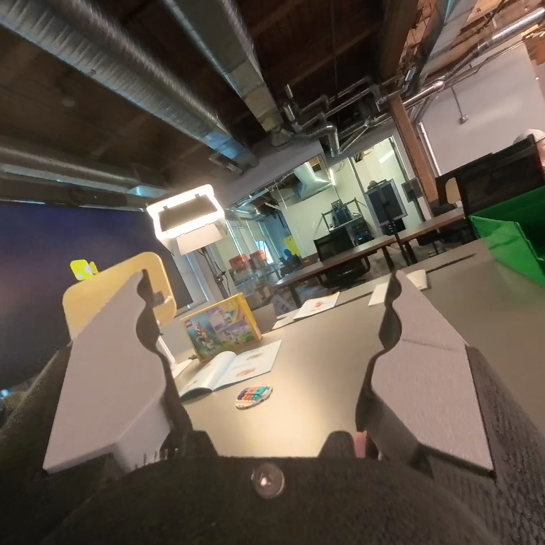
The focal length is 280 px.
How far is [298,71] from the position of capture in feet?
13.111

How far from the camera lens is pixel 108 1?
7.912 feet

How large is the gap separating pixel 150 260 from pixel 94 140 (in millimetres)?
3393

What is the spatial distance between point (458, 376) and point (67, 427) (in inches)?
3.83

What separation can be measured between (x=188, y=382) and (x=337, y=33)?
4784 mm

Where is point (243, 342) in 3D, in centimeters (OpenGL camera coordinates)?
(-8.4, -20.0, -76.1)

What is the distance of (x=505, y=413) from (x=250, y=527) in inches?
2.47

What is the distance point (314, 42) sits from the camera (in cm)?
390.3

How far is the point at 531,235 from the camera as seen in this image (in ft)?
1.860

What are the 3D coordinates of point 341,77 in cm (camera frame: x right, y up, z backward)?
(111.5, 313.2, -472.8)

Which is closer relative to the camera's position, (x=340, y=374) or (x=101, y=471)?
(x=101, y=471)

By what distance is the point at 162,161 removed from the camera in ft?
14.589

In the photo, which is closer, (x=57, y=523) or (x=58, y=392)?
(x=57, y=523)

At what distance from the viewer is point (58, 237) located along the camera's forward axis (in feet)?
5.776

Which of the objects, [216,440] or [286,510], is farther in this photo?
[216,440]

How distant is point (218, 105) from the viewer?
3894 mm

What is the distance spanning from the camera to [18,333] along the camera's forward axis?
1.360 meters

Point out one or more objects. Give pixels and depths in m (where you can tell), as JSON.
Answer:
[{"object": "bright lamp panel", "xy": [186, 218], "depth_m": 0.837}, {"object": "green bin", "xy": [540, 244]}, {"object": "booklet", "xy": [230, 369]}]
